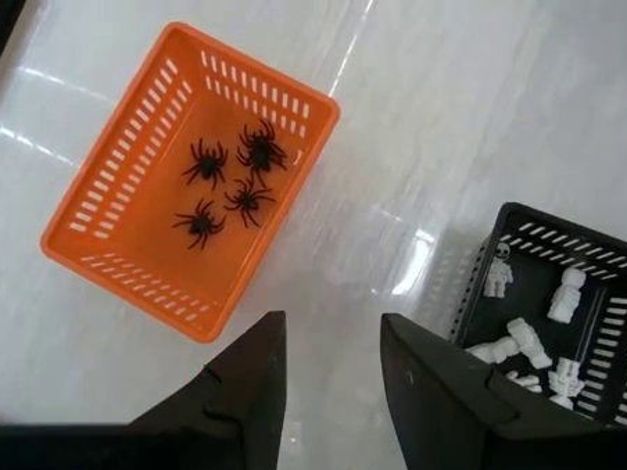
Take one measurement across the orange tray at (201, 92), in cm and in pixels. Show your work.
Actual span ≈ 15.1 cm
Edges: (123, 297), (257, 61)
Span in the image = √((257 - 123)² + (297 - 61)²) = 271 px
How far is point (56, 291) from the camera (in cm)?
30.3
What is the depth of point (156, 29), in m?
0.32
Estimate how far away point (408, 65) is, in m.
0.31
